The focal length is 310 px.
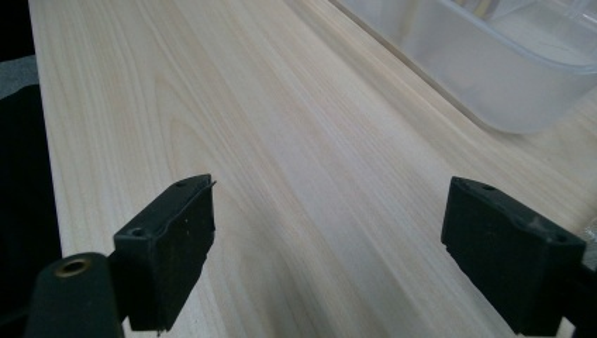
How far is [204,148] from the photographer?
16.9cm

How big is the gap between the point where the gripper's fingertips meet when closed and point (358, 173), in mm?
48

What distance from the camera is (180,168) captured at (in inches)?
6.38

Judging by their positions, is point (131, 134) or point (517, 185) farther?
point (131, 134)

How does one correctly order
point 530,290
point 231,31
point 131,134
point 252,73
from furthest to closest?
point 231,31, point 252,73, point 131,134, point 530,290

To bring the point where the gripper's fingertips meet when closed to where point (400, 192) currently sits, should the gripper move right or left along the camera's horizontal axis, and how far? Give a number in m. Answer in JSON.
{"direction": "right", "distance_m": 0.041}

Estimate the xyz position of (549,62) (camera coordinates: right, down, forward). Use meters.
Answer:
(0.097, -0.041, 0.117)

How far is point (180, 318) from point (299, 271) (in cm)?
5.1

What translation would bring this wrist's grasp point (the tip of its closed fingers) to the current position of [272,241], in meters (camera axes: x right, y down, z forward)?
(-0.020, 0.026, 0.026)

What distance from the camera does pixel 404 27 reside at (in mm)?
174

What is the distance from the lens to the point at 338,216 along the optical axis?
144 millimetres

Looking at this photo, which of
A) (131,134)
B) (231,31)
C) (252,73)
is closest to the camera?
(131,134)

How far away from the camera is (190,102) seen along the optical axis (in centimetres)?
18.8

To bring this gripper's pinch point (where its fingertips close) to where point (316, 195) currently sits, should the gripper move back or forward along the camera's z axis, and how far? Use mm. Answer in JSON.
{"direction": "forward", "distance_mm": 38}

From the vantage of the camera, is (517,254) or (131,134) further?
(131,134)

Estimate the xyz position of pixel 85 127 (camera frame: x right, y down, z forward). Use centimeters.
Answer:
(-12.7, -2.5, 18.1)

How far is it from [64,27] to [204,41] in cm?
12.0

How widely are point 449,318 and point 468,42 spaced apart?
120 mm

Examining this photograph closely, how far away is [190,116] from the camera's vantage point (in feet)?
0.597

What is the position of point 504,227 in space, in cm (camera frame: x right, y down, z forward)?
(4.9, 1.4, 7.2)

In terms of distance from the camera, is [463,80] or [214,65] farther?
[214,65]

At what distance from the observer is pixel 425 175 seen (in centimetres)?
15.3

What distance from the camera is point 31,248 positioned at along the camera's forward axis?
0.715 feet

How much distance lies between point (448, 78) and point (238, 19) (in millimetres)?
158

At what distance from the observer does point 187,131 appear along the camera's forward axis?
17.5 centimetres

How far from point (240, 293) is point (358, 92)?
12.9 centimetres

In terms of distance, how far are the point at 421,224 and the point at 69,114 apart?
0.211 metres
